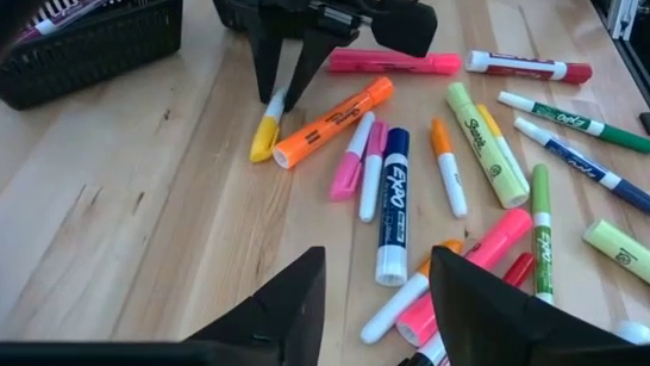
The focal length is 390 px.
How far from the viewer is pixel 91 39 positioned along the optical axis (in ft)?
0.905

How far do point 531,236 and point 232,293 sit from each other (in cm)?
19.7

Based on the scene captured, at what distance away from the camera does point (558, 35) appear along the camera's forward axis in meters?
0.412

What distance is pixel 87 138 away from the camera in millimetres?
276

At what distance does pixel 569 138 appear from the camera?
0.314 meters

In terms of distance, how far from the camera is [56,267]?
0.220 meters

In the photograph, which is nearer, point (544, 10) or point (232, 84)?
point (232, 84)

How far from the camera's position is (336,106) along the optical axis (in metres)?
0.296

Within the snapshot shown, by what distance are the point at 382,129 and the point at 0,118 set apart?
0.270m

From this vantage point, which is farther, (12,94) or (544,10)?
(544,10)

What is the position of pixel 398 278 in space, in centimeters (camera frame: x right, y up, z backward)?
(4.2, -5.4, -21.6)

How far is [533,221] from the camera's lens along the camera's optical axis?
25.4 cm

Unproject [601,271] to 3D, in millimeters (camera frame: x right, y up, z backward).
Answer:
(183, -58, -242)

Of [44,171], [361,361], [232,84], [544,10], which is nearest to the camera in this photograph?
[361,361]

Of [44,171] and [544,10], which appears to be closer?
[44,171]

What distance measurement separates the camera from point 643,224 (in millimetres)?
267

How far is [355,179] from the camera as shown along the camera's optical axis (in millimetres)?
259

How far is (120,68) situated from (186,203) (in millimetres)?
136

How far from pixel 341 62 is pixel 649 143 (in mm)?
266

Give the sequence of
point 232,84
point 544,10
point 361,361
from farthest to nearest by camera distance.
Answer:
point 544,10 > point 232,84 > point 361,361

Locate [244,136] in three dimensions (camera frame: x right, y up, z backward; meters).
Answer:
(-0.059, 0.034, -0.289)

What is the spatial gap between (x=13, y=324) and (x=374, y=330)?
0.185 metres

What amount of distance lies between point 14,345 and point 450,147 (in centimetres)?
27.9
